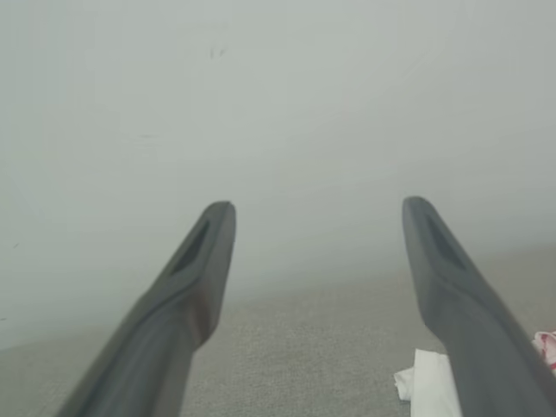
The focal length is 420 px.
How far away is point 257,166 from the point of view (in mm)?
583

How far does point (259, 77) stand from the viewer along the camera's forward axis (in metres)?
0.54

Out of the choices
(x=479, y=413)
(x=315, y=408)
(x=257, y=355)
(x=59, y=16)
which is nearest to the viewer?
(x=479, y=413)

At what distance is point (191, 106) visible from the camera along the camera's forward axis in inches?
21.68

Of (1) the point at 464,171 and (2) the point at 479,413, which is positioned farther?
(1) the point at 464,171

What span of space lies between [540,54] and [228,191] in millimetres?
479

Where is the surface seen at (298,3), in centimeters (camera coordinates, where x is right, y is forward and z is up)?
(2.4, 50.7, 25.3)

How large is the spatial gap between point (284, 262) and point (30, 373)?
327 millimetres

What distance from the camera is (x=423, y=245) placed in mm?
86

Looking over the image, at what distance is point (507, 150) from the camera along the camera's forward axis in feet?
1.92

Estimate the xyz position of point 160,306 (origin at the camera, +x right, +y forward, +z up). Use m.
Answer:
(-0.020, 0.079, -0.017)

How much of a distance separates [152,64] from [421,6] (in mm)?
347

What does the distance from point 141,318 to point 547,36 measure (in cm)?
65.1

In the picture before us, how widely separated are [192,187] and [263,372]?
0.984 feet

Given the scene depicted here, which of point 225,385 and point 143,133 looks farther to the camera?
point 143,133

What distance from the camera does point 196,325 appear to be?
8.5cm

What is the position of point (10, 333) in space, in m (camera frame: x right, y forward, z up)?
(-0.384, 0.671, -0.180)

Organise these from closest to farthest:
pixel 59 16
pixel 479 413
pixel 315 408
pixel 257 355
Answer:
pixel 479 413 < pixel 315 408 < pixel 257 355 < pixel 59 16

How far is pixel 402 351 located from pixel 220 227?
30.2 cm

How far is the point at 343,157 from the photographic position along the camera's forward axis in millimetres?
581

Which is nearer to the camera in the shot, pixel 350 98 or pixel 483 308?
pixel 483 308

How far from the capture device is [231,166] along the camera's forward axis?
58.2 centimetres

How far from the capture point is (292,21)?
1.687ft
